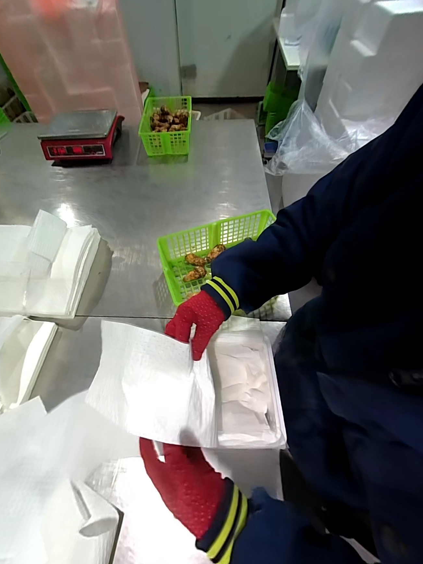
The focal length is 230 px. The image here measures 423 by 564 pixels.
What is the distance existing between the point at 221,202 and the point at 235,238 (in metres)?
0.190

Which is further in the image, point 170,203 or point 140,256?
point 170,203

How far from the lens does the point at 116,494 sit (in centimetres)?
43.9

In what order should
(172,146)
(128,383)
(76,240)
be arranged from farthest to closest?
(172,146), (76,240), (128,383)

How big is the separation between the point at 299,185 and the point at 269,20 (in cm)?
146.1

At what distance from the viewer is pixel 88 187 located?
862 millimetres

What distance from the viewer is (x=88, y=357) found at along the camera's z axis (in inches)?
21.88

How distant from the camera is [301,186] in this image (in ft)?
3.757

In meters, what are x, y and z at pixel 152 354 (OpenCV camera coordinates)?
(-0.096, 0.114, 0.364)

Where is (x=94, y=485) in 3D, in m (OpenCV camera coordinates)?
(-0.226, 0.389, 0.441)

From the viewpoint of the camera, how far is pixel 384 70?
981 millimetres

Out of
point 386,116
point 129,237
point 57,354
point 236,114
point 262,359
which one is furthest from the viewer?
point 236,114

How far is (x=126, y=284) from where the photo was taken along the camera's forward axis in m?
0.679

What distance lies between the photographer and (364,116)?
1.141 metres

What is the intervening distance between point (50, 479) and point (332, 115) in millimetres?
1803

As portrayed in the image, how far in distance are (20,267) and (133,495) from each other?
61.0 cm

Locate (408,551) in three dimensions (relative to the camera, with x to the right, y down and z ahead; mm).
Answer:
(120, 165, 158)

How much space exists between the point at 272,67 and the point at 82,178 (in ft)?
5.915

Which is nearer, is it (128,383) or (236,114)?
(128,383)

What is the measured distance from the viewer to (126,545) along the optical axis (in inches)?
16.19

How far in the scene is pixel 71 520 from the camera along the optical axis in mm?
420

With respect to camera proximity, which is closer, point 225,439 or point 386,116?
point 225,439

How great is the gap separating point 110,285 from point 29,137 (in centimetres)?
88.7
